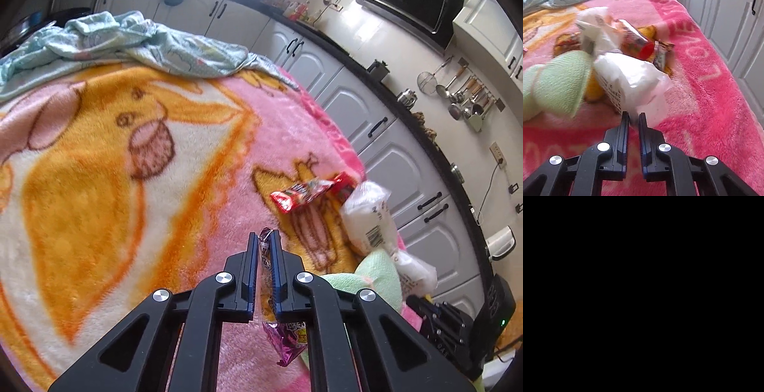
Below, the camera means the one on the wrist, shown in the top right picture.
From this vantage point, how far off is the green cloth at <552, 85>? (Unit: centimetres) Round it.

It's roughly 13 centimetres from the lens.

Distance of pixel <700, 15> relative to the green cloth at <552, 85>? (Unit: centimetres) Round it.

I'd say 120 centimetres.

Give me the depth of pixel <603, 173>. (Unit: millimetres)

About 70 millimetres.

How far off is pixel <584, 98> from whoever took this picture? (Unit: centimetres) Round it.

Roughly 18 centimetres from the viewpoint.

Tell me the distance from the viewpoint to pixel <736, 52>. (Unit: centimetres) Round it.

Close to 75 centimetres.

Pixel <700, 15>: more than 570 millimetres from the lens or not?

Yes.

